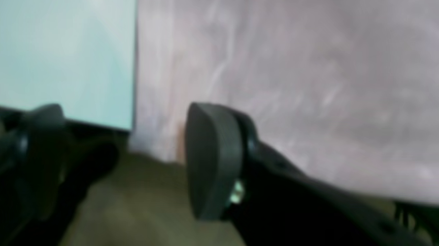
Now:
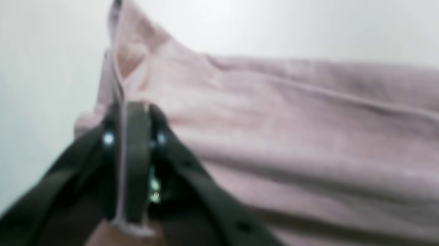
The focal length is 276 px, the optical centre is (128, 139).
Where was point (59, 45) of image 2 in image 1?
out of view
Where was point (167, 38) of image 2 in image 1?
out of view
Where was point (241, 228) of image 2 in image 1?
on the gripper
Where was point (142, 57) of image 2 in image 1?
out of view
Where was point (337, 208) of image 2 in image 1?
out of view
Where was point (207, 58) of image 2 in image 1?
out of view
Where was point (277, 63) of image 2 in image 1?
out of view
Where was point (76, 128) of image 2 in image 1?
out of view
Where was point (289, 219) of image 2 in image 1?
out of view
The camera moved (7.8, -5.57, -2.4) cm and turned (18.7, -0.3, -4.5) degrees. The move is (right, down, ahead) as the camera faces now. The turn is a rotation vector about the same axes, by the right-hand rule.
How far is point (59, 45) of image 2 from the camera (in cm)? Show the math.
In image 1: out of view, so can't triangulate
Depth ≈ 16.9 cm
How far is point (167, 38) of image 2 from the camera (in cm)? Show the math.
In image 1: out of view, so can't triangulate
Depth ≈ 14.1 cm
